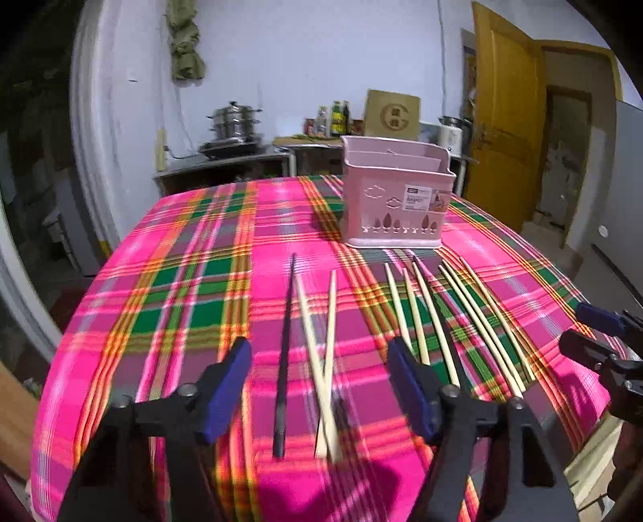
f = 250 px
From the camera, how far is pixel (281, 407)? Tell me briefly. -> Depth: 15.5 centimeters.
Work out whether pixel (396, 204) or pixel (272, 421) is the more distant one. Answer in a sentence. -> That's pixel (396, 204).
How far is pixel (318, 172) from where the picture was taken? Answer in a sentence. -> That's 147.7 centimeters.
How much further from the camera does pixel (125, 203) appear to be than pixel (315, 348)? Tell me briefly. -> Something like 64.5 centimeters.
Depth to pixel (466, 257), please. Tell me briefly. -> Depth: 30.4 centimeters.
